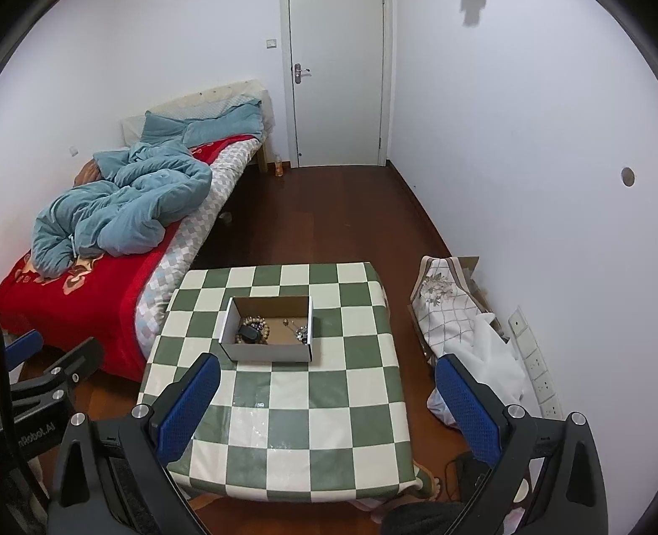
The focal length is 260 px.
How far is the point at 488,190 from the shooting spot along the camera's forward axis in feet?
2.98

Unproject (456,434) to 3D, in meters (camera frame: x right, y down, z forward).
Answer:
(0.466, 0.597, 0.713)

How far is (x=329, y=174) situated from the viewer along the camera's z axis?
2299 millimetres

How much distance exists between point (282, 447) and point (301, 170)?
2.37m

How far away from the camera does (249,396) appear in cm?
44.4

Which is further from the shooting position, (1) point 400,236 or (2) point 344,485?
(1) point 400,236

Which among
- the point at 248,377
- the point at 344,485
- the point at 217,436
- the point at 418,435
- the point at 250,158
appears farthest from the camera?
the point at 250,158

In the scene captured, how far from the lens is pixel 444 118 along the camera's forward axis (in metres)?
1.17

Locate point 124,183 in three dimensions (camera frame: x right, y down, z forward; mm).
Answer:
(-1128, -485, 1046)

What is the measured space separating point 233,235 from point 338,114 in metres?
1.45

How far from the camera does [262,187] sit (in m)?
2.11

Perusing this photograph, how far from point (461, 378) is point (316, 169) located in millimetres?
2494

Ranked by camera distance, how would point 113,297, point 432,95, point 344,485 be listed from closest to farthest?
point 344,485 < point 113,297 < point 432,95

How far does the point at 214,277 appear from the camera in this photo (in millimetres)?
689

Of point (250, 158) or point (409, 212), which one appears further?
point (409, 212)

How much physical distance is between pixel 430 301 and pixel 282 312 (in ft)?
1.86

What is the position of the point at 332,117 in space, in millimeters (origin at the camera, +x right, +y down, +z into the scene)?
(34, -1368, 2079)

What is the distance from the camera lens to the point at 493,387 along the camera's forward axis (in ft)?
1.90

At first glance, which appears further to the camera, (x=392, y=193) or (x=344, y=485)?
(x=392, y=193)

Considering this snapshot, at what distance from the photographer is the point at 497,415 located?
6.2 centimetres

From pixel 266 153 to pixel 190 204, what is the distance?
1699 millimetres

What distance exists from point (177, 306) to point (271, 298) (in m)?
0.29

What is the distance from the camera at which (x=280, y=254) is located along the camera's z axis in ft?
4.79
